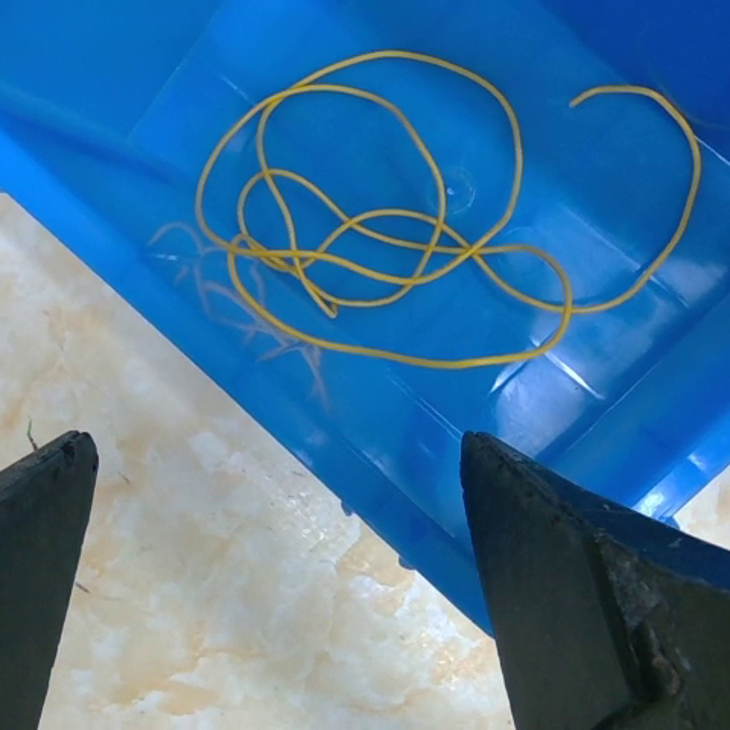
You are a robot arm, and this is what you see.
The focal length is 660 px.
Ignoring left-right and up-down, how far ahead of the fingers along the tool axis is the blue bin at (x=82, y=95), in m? approximately 0.129 m
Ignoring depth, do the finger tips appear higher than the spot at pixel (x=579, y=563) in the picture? yes
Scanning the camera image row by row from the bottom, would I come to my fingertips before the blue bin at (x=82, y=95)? yes
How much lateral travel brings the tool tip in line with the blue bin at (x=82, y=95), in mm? 65 mm left
